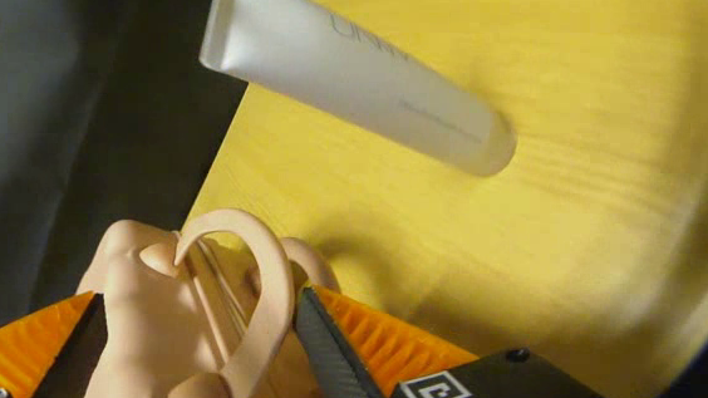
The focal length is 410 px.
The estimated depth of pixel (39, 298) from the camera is 0.45 meters.
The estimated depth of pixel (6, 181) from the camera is 0.36 meters.
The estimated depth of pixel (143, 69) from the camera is 0.40 meters.
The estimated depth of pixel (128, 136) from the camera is 0.42 meters.
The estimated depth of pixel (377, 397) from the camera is 0.09 meters.
